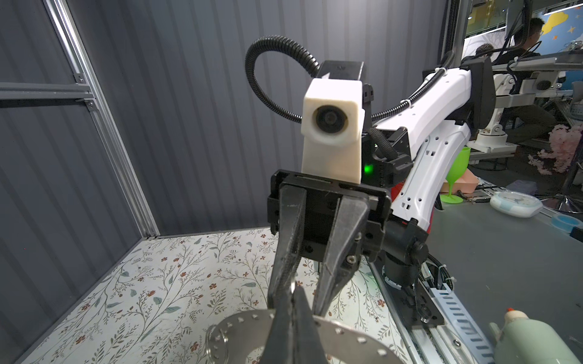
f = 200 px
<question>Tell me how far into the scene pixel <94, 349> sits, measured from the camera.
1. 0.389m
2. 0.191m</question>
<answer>1</answer>
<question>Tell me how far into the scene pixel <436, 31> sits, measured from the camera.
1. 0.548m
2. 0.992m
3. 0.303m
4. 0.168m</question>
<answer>1</answer>
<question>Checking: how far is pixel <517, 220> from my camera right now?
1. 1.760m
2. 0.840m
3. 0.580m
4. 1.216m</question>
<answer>3</answer>
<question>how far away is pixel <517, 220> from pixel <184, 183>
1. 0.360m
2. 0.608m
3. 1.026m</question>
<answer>3</answer>
